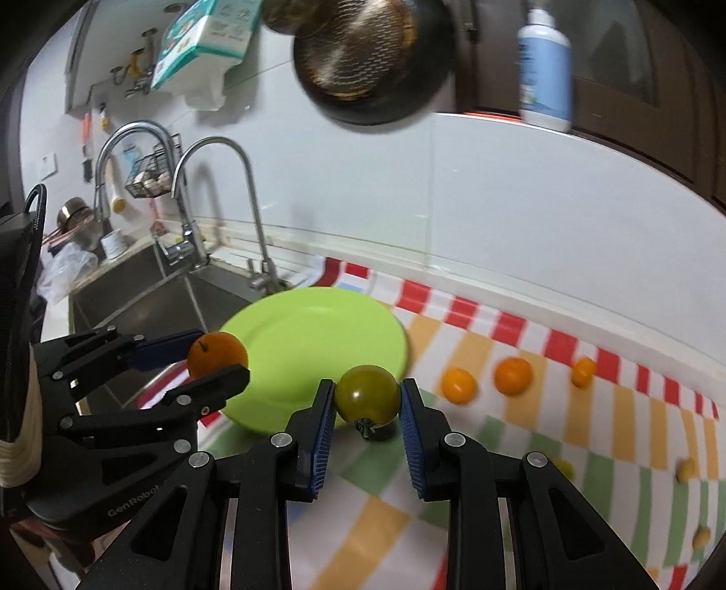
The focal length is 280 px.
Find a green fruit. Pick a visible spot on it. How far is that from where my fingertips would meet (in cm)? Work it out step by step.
Where the fingertips would meet: at (369, 390), depth: about 12.9 cm
Green fruit: at (366, 398), depth: about 10.1 cm
Ahead = object depth - fingertip depth = 10.1 - 12.9 = -2.8 cm
Right of the fingertips: about -0.1 cm
Down from the fingertips: about -0.5 cm
Distance = sqrt(ahead^2 + right^2 + down^2) = sqrt((-2.8)^2 + (-0.1)^2 + (-0.5)^2) = 2.8 cm
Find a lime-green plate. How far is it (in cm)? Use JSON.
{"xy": [301, 336], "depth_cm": 32.3}
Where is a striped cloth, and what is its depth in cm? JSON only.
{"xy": [376, 549], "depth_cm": 14.4}
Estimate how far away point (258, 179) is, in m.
0.452
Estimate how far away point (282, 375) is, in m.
0.276
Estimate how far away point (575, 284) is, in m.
0.269
